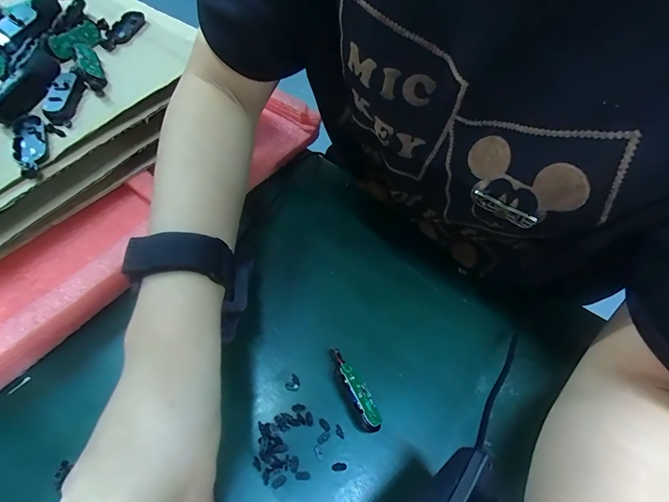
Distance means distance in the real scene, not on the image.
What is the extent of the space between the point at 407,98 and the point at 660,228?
137 mm

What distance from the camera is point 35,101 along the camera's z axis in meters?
0.257

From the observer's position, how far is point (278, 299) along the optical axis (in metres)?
0.274

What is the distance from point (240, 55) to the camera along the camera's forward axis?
8.87 inches

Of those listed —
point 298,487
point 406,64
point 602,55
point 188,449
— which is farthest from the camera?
point 298,487

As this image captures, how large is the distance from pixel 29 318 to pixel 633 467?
0.336 meters

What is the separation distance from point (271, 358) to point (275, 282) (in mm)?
62

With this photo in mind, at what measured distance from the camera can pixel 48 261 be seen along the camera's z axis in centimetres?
25.8

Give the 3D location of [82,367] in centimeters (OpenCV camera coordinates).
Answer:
(-18.0, 8.3, 24.3)

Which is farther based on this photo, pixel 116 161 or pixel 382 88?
pixel 116 161

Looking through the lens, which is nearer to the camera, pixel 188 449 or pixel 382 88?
pixel 188 449

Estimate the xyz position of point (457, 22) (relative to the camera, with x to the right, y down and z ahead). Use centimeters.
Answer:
(5.7, -10.5, 15.5)

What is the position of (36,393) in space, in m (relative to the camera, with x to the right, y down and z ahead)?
(-0.201, 0.097, 0.230)

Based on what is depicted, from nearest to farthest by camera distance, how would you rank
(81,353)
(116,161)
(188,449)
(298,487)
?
(188,449), (298,487), (81,353), (116,161)

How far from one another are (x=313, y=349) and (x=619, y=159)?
0.211 metres

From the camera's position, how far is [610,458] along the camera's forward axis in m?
0.152

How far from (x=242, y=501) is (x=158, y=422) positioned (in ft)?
0.307

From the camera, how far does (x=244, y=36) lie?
8.52 inches

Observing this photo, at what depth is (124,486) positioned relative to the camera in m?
0.135

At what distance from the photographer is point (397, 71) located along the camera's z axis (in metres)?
0.186

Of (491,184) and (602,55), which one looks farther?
(491,184)

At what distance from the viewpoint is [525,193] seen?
6.92 inches

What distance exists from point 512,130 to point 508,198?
3.8 cm
